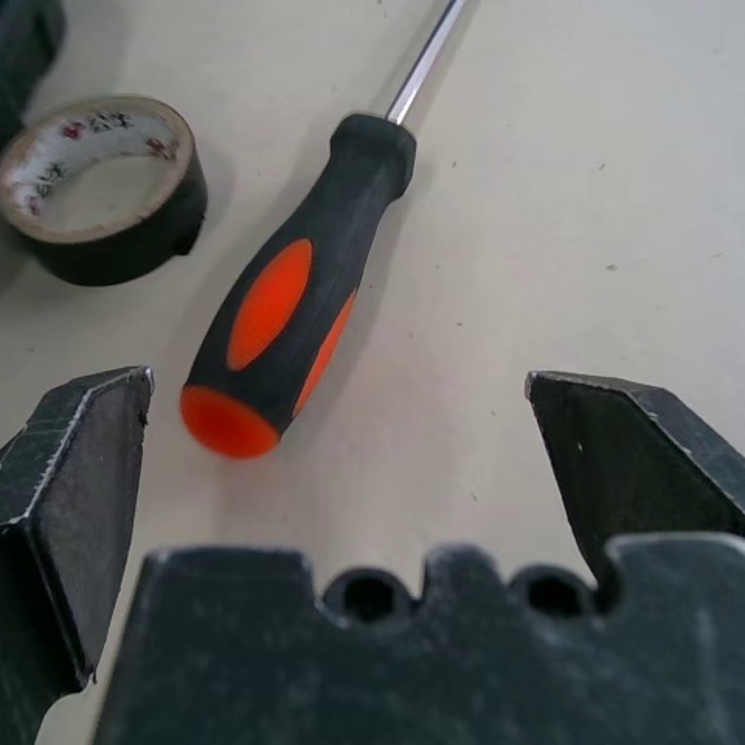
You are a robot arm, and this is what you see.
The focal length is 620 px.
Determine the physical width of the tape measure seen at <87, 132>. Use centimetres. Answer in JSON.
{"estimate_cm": 4.9}
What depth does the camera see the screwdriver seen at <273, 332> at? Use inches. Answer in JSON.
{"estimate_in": 5.1}
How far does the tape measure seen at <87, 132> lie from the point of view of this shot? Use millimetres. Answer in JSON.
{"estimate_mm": 171}
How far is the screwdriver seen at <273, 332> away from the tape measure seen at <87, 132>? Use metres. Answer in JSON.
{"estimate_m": 0.091}
